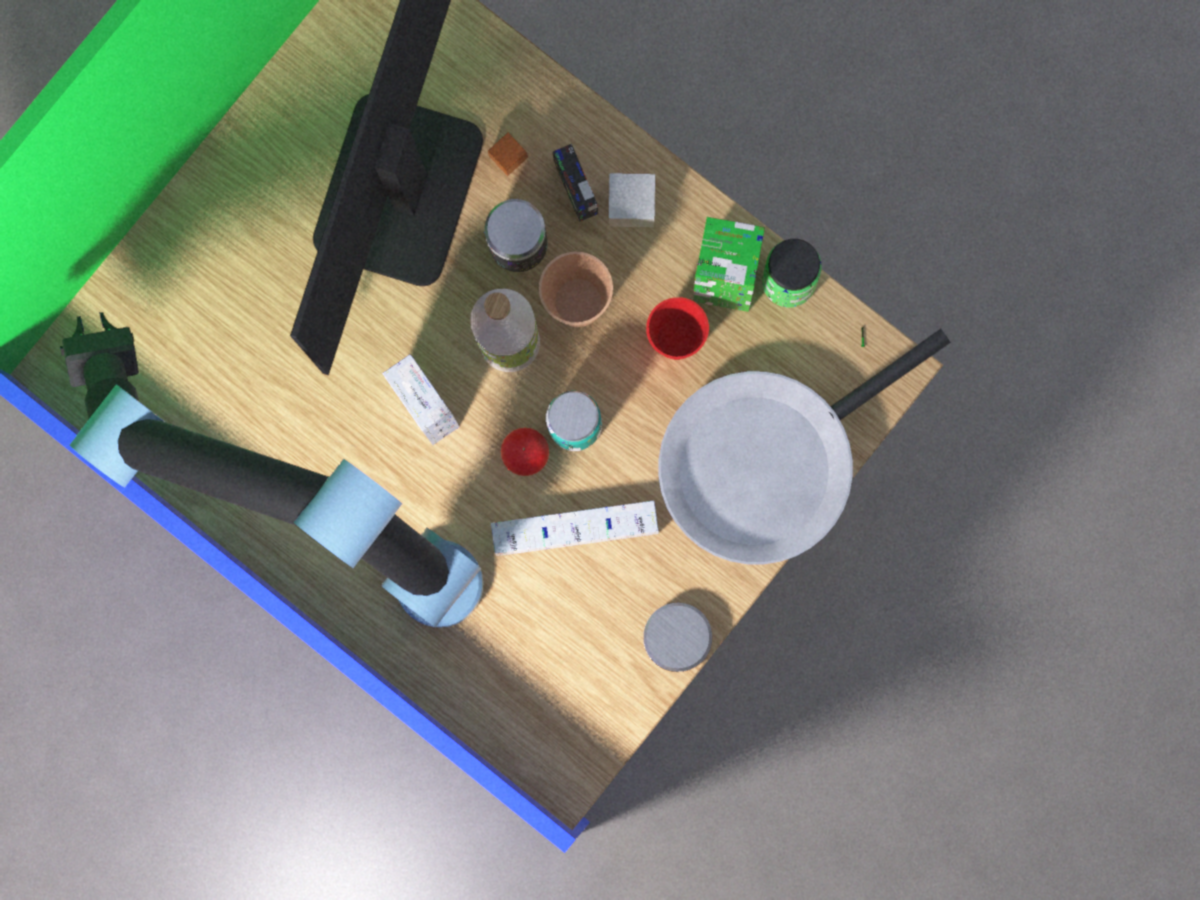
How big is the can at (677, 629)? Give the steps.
True span ≈ 8.4 cm
Endpoints: (677, 603), (677, 671)
Apparent span = 671 - 603 = 68 px
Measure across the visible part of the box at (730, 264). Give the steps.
True span ≈ 6.9 cm
Endpoints: (699, 258), (756, 269)
Apparent span = √((756 - 699)² + (269 - 258)²) = 58 px
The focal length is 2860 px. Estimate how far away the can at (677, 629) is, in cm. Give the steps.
Distance = focal length × true span / apparent span = 2860 × 8.4 / 68 = 353.3 cm
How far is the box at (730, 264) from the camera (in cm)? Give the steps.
Distance = focal length × true span / apparent span = 2860 × 6.9 / 58 = 340.2 cm
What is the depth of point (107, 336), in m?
3.420
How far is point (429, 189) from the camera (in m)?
3.607
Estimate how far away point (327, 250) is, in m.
3.198
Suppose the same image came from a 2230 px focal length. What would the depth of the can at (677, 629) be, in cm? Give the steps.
Distance = focal length × true span / apparent span = 2230 × 8.4 / 68 = 275.5 cm
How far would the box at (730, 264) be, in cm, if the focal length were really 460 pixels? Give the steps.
Distance = focal length × true span / apparent span = 460 × 6.9 / 58 = 54.7 cm
